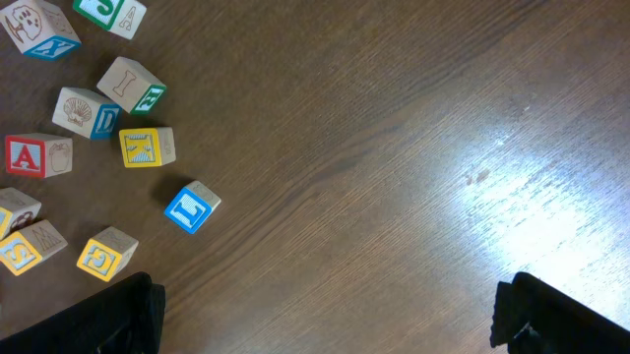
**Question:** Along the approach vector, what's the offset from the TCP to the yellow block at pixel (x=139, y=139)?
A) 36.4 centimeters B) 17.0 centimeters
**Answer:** B) 17.0 centimeters

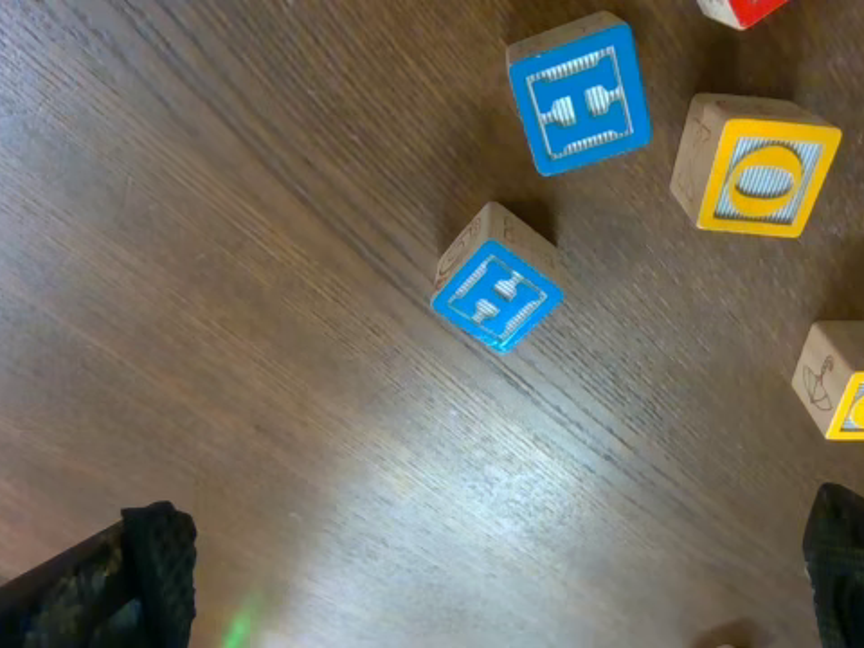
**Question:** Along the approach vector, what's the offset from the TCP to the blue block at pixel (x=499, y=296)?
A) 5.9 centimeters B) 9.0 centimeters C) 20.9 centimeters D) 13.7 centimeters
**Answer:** B) 9.0 centimeters

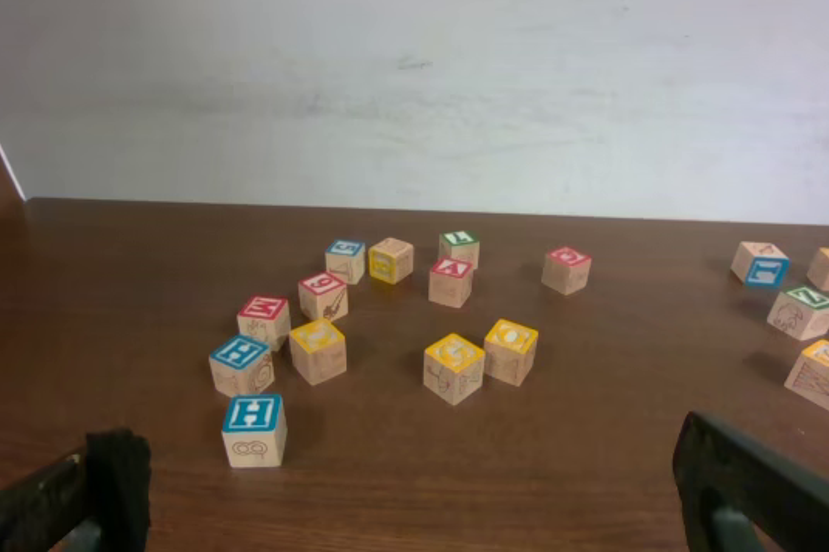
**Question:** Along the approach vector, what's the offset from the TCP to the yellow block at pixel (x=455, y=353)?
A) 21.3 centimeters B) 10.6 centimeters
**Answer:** A) 21.3 centimeters

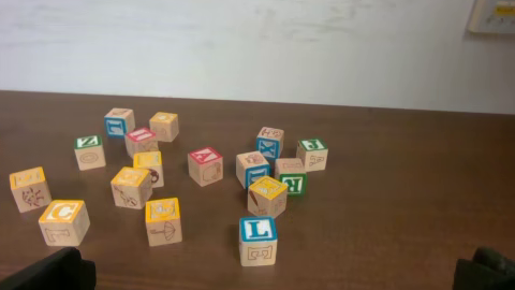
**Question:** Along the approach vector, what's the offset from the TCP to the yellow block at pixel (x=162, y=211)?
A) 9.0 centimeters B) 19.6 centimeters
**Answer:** B) 19.6 centimeters

